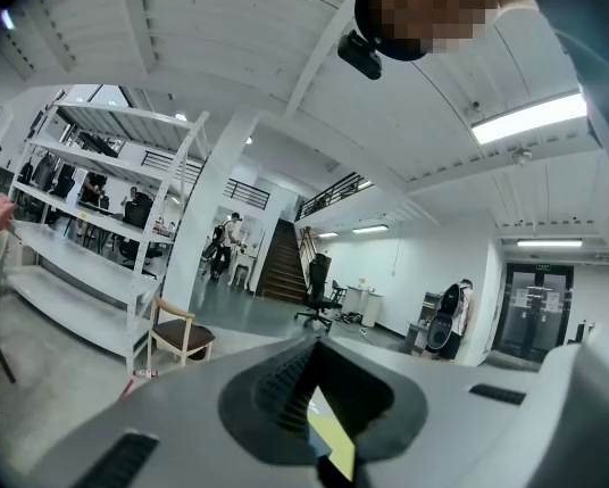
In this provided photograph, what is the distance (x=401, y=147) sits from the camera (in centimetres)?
171.3

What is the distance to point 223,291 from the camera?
279.4cm

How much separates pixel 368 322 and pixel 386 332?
425 mm

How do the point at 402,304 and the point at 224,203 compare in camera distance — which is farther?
the point at 224,203

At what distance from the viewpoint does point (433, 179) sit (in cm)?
184.5

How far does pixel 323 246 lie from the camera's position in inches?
176.54

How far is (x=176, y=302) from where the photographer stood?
1299 millimetres

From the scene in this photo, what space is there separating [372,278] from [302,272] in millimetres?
1648

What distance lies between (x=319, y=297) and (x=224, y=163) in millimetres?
2048

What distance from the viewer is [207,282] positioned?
298.3 centimetres

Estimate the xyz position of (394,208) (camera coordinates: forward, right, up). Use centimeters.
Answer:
(315.3, 180.8, 73.0)

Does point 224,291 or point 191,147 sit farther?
point 224,291

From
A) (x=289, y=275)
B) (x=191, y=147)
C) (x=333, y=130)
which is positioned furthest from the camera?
(x=289, y=275)

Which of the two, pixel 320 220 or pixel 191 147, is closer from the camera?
pixel 191 147

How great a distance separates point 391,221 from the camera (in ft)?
12.38

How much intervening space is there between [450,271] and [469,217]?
99.8 centimetres

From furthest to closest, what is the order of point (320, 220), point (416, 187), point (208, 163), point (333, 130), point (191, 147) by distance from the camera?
point (320, 220) > point (416, 187) > point (333, 130) > point (208, 163) > point (191, 147)

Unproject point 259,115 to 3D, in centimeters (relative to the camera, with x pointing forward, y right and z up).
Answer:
(160.4, -49.5, 139.4)

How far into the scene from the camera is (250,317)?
204.0cm

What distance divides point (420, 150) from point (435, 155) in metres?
0.19

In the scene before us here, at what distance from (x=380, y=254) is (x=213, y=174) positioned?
366.6cm

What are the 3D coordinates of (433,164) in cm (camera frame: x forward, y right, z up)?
(172.1, 159.3, 102.6)

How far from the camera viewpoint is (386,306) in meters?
3.20
